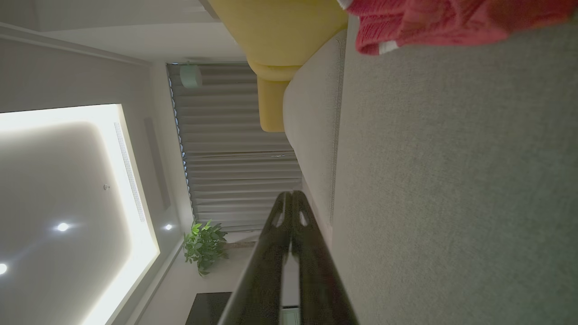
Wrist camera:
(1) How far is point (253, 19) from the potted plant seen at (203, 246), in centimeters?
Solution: 331.2cm
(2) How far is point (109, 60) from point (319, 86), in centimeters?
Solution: 302.7cm
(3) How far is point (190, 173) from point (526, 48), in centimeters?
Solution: 417.4cm
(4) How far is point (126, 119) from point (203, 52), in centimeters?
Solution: 132.0cm
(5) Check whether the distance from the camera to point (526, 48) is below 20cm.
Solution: Yes
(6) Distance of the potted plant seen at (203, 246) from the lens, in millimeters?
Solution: 3324mm
